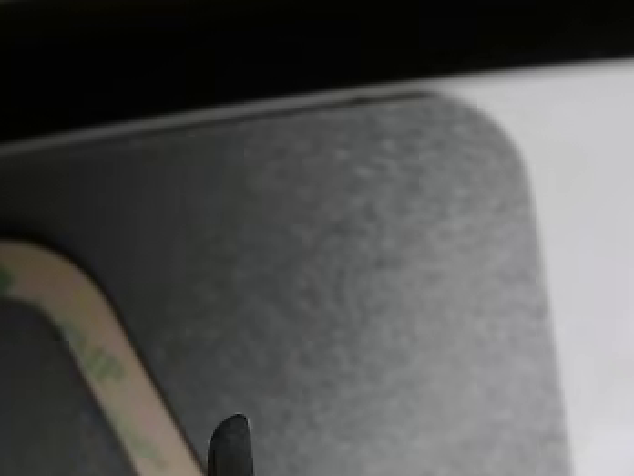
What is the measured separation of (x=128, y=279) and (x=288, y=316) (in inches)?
1.22

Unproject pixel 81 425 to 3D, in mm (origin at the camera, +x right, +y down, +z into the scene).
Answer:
(-45, 35, 233)

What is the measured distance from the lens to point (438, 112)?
0.23 m

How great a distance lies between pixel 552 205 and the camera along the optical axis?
23.8 cm

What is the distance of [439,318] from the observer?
0.777 feet

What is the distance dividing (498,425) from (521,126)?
58 millimetres

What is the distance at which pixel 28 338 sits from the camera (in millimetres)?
230

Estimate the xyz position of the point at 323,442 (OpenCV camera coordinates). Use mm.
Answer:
(1, 39, 237)

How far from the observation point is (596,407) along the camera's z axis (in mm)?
242

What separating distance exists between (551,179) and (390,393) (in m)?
0.05

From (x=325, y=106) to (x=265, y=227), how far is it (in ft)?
0.08

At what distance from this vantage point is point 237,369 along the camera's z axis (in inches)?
9.24

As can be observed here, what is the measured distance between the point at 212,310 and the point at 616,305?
0.08m

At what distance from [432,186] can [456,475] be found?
56 millimetres

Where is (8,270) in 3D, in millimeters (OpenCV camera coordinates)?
(-58, 5, 228)

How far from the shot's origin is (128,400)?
233 millimetres

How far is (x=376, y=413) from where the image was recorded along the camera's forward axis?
237mm

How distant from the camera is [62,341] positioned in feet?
0.76
